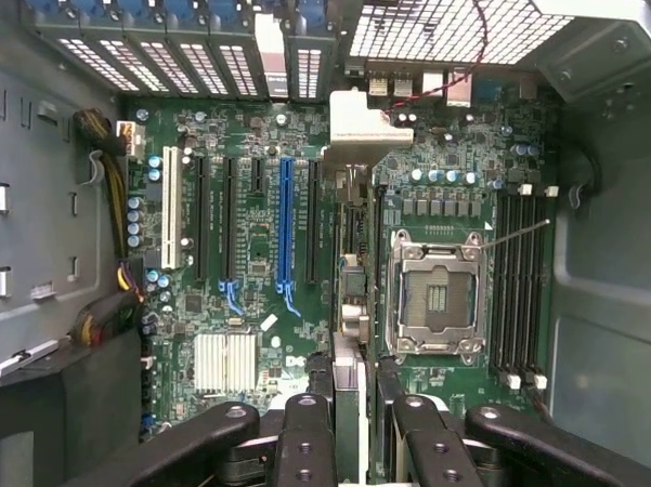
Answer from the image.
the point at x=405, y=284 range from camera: 0.318 m
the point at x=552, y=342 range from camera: 0.323 m
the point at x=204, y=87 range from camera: 0.282 m
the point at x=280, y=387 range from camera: 0.318 m
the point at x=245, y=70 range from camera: 0.251 m
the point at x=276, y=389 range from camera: 0.317 m
